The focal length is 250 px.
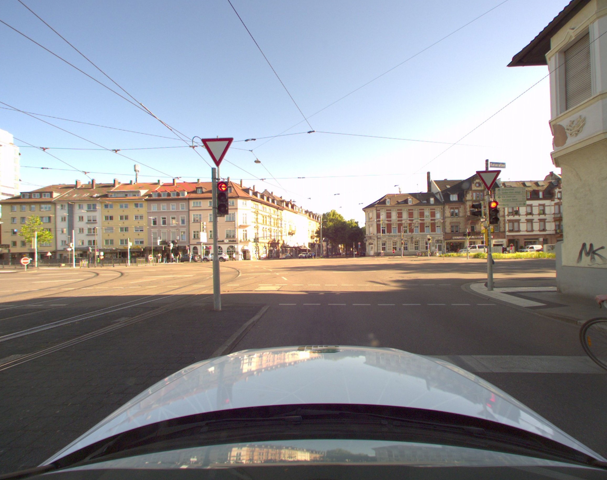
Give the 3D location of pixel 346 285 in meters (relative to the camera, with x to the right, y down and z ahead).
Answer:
(1.85, 1.88, 10.55)

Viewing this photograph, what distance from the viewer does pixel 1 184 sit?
84.0 meters

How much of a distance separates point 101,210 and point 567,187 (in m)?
76.5

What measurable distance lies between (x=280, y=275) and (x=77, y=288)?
9121 millimetres

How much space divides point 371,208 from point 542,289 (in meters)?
51.4

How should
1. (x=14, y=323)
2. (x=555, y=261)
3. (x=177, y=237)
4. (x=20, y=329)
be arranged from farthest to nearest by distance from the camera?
(x=177, y=237) > (x=555, y=261) > (x=14, y=323) > (x=20, y=329)

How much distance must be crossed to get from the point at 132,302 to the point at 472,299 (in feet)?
33.1

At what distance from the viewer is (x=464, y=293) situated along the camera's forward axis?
8282 millimetres

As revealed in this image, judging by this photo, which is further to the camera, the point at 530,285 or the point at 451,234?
the point at 451,234

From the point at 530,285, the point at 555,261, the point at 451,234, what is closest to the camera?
the point at 555,261

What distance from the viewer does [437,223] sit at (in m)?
56.1

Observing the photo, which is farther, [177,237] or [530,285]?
[177,237]

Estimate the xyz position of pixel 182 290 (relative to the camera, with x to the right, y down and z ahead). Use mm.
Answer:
(-4541, 1915, 9783)

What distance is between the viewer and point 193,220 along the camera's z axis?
60.0m

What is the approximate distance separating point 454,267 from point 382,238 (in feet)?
127

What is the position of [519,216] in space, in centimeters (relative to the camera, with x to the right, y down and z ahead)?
(4856, -529, 5490)

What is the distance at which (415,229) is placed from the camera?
185 ft

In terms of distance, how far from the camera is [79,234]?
2410 inches

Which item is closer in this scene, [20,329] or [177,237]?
[20,329]

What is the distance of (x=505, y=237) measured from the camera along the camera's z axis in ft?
180

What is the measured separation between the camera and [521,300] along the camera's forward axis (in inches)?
267

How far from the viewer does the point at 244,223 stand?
59637mm

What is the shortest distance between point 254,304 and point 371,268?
43.7ft
